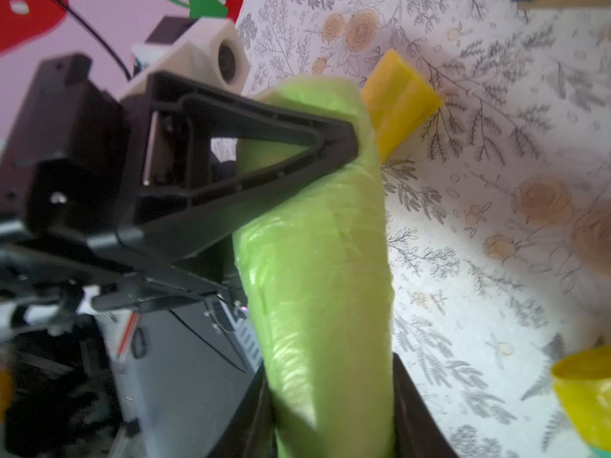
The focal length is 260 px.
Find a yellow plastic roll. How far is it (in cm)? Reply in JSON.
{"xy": [401, 99], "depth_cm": 19.5}
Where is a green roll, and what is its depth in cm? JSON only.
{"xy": [330, 407], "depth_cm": 6.9}
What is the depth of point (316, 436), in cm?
6.9
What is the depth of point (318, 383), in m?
0.071
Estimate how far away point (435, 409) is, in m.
0.204
